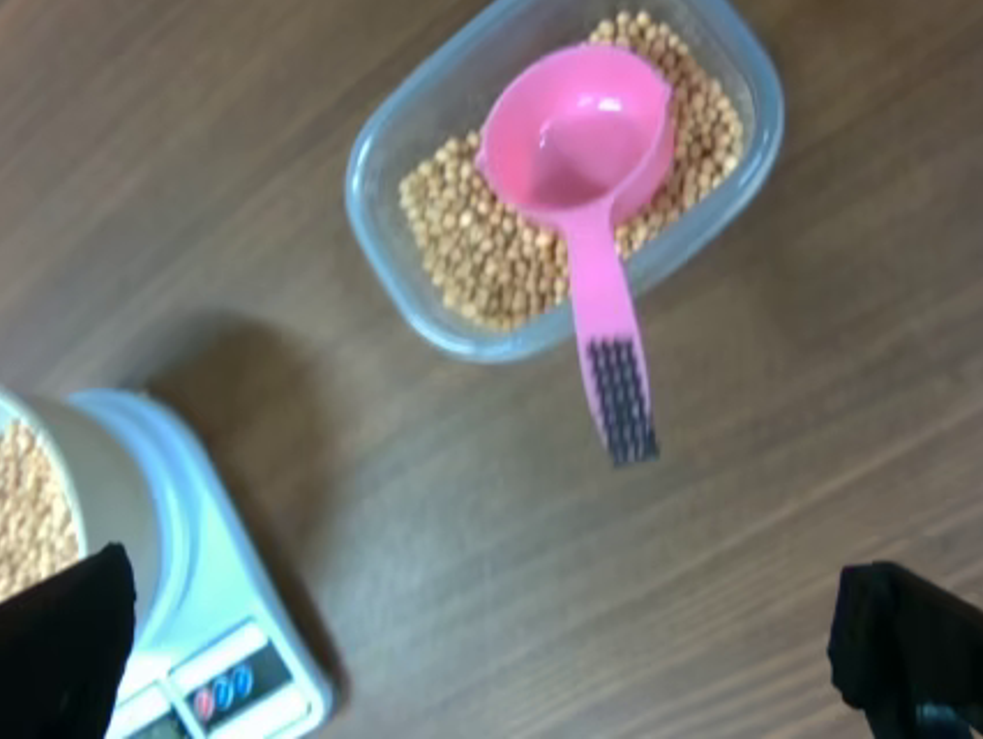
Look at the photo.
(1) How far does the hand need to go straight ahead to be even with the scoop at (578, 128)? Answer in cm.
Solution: That'd be 24.3 cm.
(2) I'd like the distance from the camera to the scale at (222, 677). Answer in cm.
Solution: 37.4 cm.
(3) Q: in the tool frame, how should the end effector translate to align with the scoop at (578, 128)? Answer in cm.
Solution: You'd go 3.2 cm to the right and 1.6 cm up.
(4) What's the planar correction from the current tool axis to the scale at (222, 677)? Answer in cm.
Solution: Aligning the claw with the scale at (222, 677) in the tool frame takes 13.8 cm to the left and 24.7 cm down.
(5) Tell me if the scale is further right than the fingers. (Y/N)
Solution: N
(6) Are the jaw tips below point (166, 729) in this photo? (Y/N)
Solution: N.
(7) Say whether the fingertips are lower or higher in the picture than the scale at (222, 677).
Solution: The fingertips are higher in the picture.
